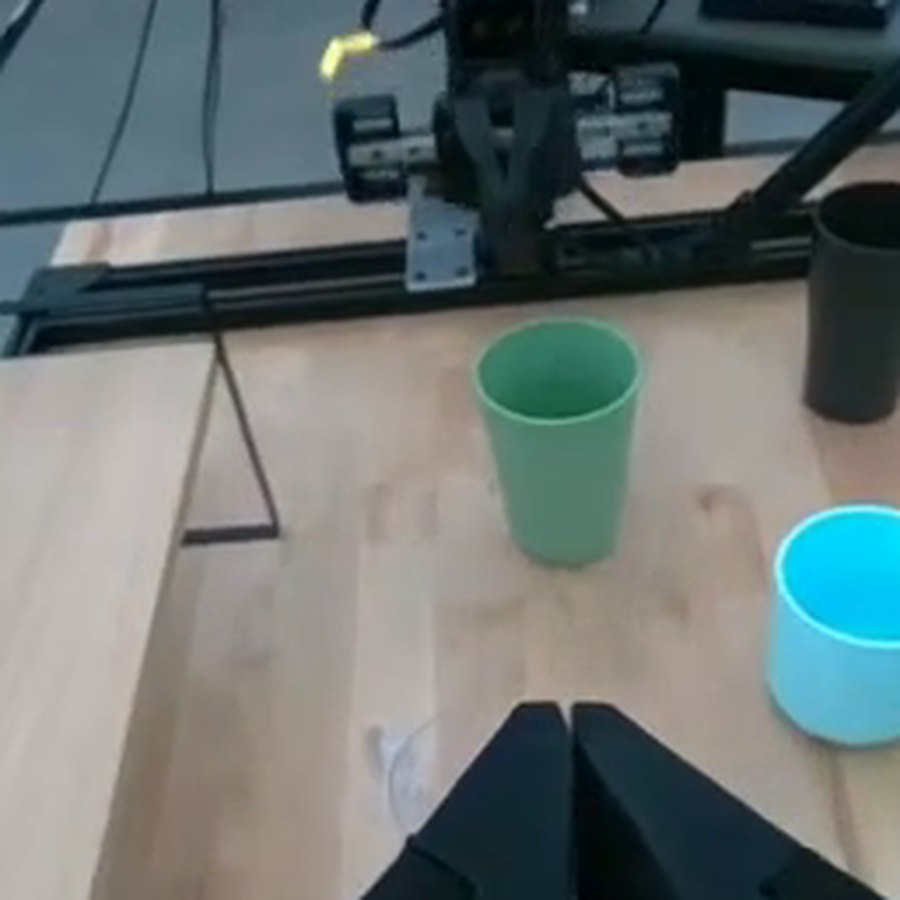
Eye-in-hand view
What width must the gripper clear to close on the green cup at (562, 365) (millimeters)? Around 70 millimeters
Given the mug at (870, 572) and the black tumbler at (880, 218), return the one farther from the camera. The black tumbler
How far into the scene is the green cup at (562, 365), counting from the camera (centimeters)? Around 62.2 centimeters
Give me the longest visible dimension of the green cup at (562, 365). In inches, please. Around 5.4 inches
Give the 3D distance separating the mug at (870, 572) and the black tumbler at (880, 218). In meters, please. Around 0.245 meters
